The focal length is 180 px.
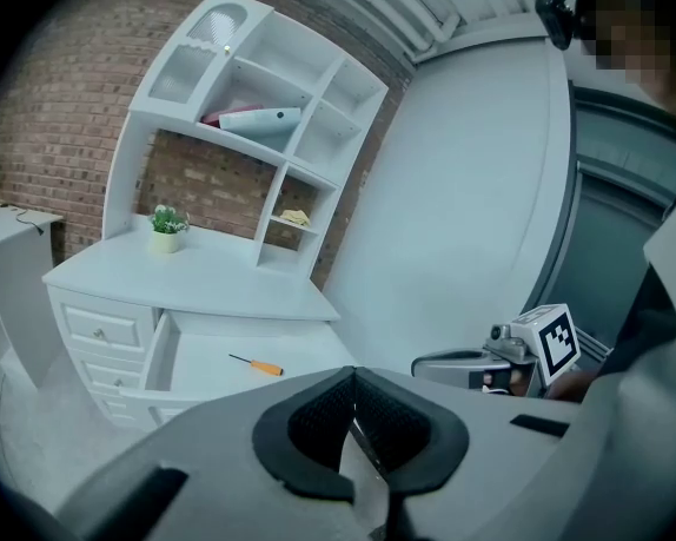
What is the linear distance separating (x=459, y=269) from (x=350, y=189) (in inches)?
36.11

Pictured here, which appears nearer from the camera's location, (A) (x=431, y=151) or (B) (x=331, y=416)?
(B) (x=331, y=416)

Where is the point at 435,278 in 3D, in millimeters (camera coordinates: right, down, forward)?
(418, 33, 702)

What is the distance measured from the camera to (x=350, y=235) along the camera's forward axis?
1.262 metres

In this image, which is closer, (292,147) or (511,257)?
(511,257)

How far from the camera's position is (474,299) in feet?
1.807

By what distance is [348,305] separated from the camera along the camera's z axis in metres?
1.144

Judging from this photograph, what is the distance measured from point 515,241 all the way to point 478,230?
0.148m

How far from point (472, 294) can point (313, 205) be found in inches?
37.34

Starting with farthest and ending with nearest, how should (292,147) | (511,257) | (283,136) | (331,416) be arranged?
(283,136), (292,147), (511,257), (331,416)

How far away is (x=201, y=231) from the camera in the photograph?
0.815 metres

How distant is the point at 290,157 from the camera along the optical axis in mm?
696

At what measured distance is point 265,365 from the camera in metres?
0.464

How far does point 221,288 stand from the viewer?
555 mm

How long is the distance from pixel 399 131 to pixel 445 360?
4.682 feet

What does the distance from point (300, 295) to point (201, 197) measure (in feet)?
2.532

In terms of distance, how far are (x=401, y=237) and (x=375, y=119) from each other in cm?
94.7

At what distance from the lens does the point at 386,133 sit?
113.9 centimetres

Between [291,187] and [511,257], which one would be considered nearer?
[511,257]

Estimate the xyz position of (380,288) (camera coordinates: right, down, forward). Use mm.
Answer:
(234, 96, 947)

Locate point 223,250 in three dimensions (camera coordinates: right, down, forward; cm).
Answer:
(-60.0, -10.8, 85.5)

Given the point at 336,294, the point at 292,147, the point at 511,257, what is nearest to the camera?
the point at 511,257

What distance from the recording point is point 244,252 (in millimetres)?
946
